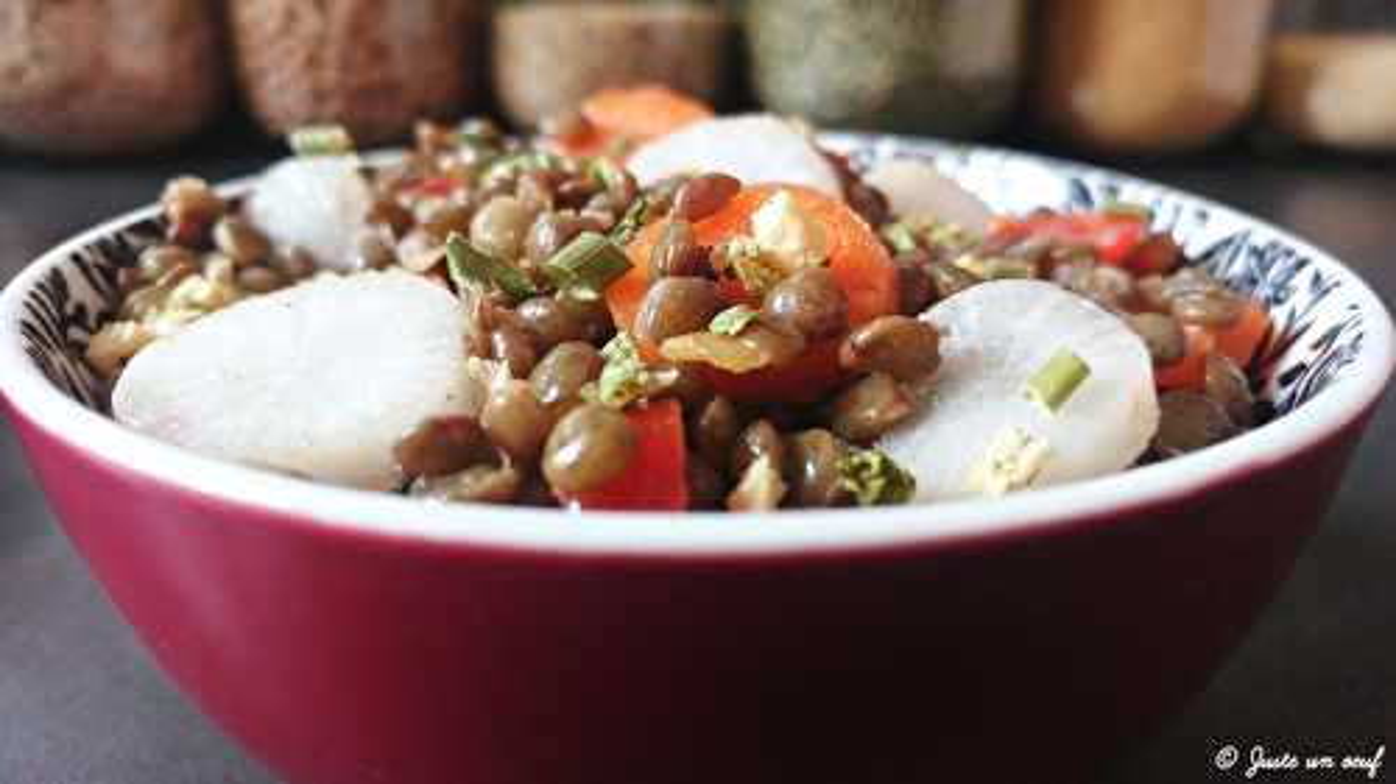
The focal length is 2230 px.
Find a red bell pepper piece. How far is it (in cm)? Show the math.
Pixel: (1079, 232)
Edges: (995, 224), (1143, 238)
Apparent size = √((1143 − 995)² + (238 − 224)²) = 149 px
Actual size ≈ 1.8 cm
Distance from the camera = focal length × actual size / apparent size = 2230 × 1.8 / 149 = 26.9 cm
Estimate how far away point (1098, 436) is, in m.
0.196
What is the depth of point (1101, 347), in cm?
20.6
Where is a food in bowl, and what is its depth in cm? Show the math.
Pixel: (665, 322)
Edges: (121, 305), (1260, 338)
Apparent size = √((1260 − 121)² + (338 − 305)²) = 1139 px
Actual size ≈ 10.6 cm
Distance from the camera = focal length × actual size / apparent size = 2230 × 10.6 / 1139 = 20.8 cm
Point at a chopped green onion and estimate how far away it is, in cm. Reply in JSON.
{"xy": [484, 269], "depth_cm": 21.3}
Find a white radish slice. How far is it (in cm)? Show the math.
Pixel: (305, 378)
Edges: (113, 408), (462, 352)
Apparent size = √((462 − 113)² + (408 − 352)²) = 353 px
Actual size ≈ 3.3 cm
Distance from the camera = focal length × actual size / apparent size = 2230 × 3.3 / 353 = 20.8 cm
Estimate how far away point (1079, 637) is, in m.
0.177
